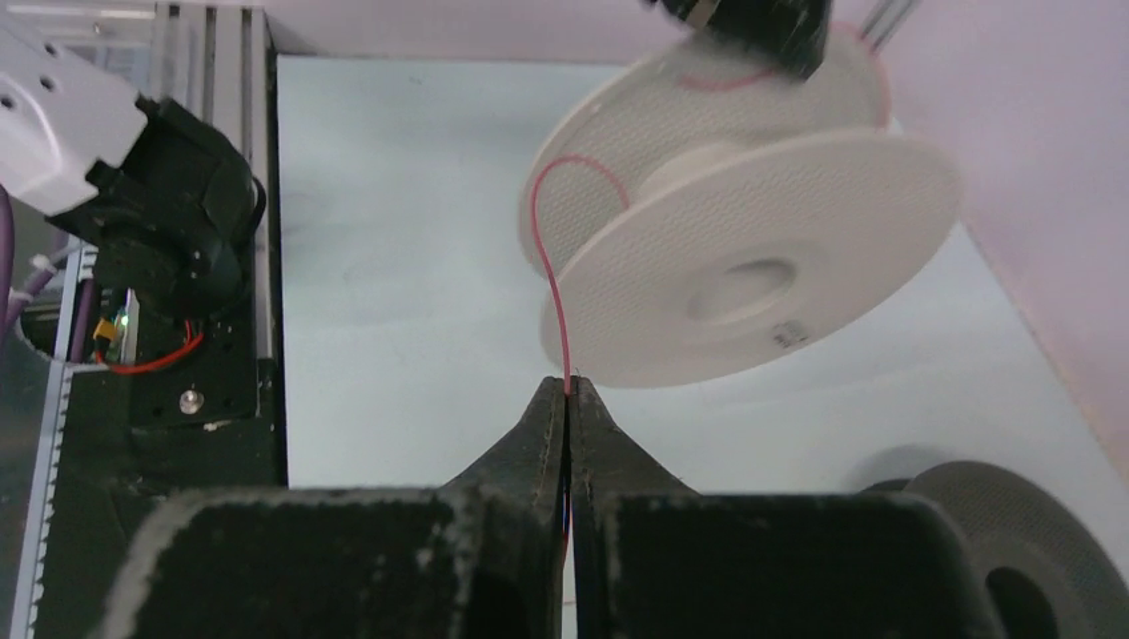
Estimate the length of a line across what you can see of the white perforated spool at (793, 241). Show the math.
Actual size ~ 17.0 cm
Opposite edges: (570, 334), (956, 174)
Apparent size = sqrt((956 - 570)**2 + (334 - 174)**2) = 418 px
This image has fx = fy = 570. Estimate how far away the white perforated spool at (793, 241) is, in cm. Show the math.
Distance = focal length * actual size / apparent size = 570 * 17.0 / 418 = 23.2 cm
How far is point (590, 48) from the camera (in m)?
0.660
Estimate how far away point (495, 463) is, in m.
0.088
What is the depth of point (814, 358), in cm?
51.0
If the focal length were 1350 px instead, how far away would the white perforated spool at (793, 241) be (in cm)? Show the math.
Distance = focal length * actual size / apparent size = 1350 * 17.0 / 418 = 54.9 cm
